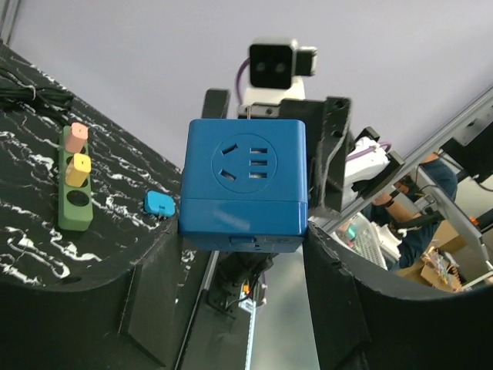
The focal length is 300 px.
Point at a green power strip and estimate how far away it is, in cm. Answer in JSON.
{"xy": [74, 200], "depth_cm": 51.5}
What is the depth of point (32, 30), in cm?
75.4
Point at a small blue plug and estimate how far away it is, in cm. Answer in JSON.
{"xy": [158, 203], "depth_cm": 66.4}
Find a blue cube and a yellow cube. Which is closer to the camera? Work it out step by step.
Blue cube: at (243, 203), depth: about 13.6 cm
Yellow cube: at (78, 173), depth: about 51.5 cm
Comparison: 13.6 < 51.5
Closer: blue cube
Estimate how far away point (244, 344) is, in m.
0.568
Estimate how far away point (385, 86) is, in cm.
73.6
